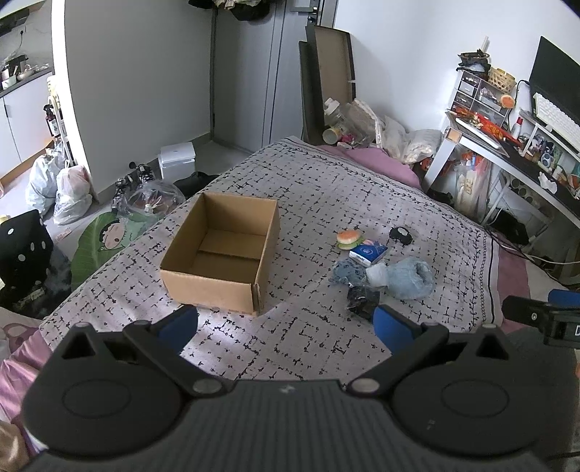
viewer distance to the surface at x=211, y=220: 53.8 cm
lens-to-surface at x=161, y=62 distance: 109.1 cm
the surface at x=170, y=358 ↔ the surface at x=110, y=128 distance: 143.9 cm
